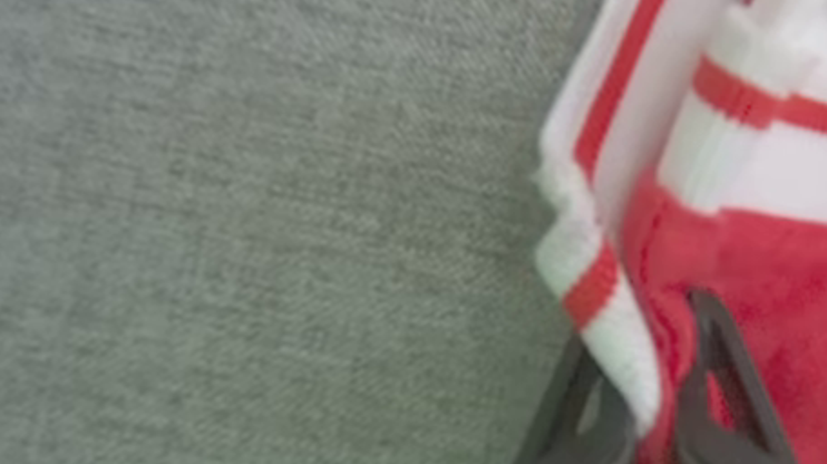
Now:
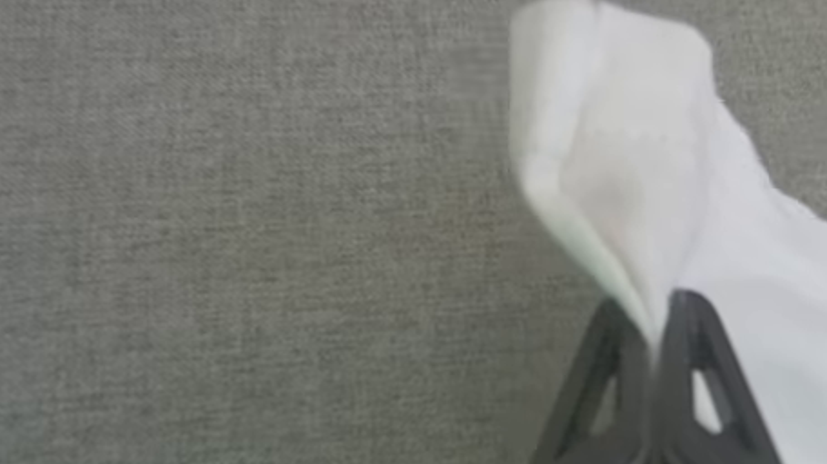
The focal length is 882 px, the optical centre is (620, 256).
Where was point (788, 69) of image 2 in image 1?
out of view
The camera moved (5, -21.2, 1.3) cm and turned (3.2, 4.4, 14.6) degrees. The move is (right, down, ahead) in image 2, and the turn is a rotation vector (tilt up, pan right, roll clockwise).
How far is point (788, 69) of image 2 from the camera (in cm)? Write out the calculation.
Same point in image 1: out of view, so can't triangulate
Depth ≈ 17.9 cm
